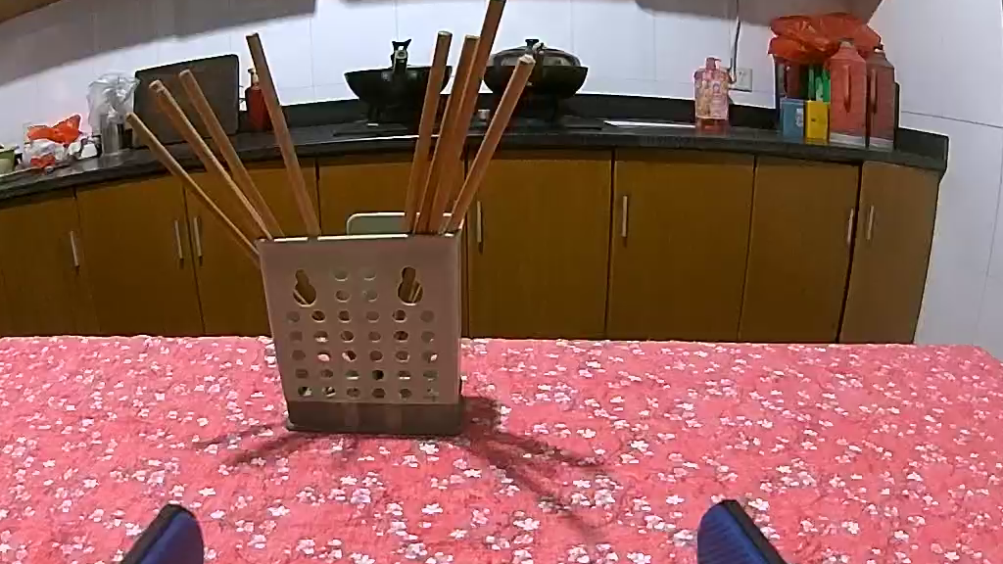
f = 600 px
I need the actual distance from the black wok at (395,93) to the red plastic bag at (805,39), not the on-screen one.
143.0 centimeters.

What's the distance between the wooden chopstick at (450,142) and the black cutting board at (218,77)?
190.8 centimeters.

